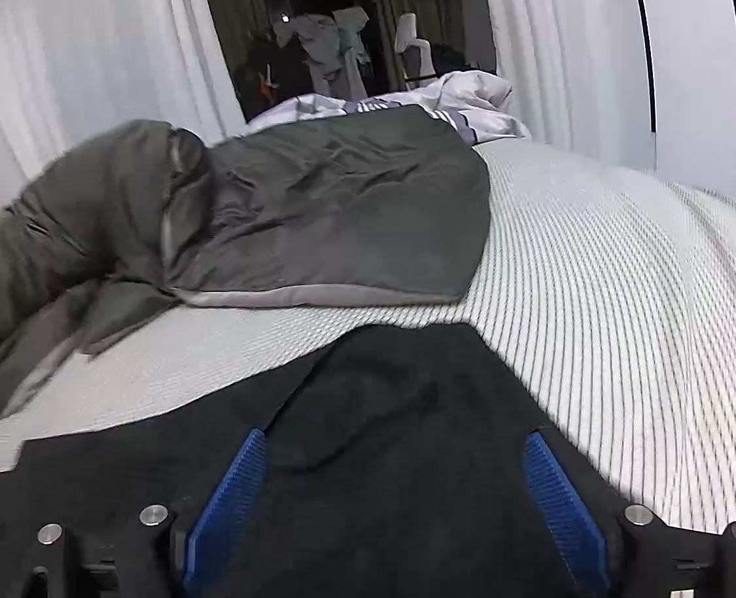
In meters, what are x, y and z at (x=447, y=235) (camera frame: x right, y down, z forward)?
(0.104, -0.085, 0.526)

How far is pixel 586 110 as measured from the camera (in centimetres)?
147.6

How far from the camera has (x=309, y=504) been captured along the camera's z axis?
24.2cm

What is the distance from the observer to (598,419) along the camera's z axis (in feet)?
0.813

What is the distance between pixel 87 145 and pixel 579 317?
2.896ft

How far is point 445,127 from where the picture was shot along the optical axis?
87.0 centimetres

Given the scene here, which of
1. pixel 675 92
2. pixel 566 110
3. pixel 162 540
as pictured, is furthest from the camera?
pixel 566 110

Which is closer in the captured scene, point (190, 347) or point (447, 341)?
point (447, 341)

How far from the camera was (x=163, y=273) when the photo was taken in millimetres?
605

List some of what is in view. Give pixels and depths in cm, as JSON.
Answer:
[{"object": "pants", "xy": [390, 468], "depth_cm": 25.2}]

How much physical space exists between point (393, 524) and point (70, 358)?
653 millimetres

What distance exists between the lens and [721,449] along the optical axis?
179mm

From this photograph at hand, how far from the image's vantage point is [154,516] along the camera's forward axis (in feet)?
0.229

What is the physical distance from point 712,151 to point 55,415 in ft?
6.951

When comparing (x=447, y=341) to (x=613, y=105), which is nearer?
(x=447, y=341)

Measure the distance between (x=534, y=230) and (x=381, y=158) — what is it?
37.6 centimetres

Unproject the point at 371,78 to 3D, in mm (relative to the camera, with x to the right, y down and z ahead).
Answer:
(12, -2018, 3292)

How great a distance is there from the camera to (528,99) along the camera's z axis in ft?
4.991
